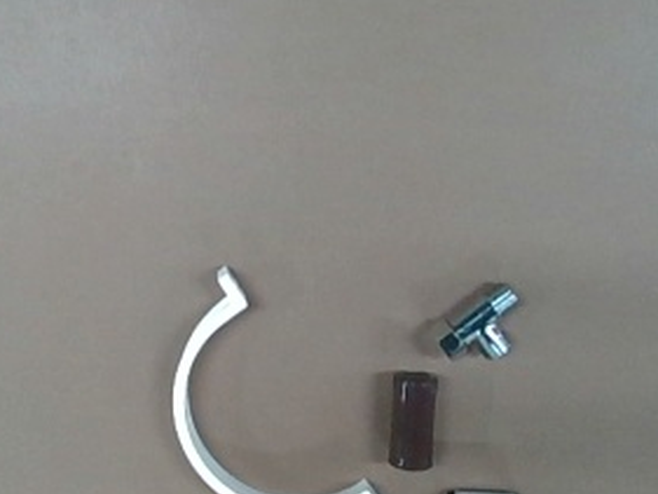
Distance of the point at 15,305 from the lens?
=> 59.9 centimeters.
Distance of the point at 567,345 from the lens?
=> 61.9 centimeters.
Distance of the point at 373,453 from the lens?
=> 62.3 centimeters.
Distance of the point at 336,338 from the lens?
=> 61.2 centimeters.
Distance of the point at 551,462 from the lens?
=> 62.9 centimeters.
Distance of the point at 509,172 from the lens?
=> 60.4 centimeters.
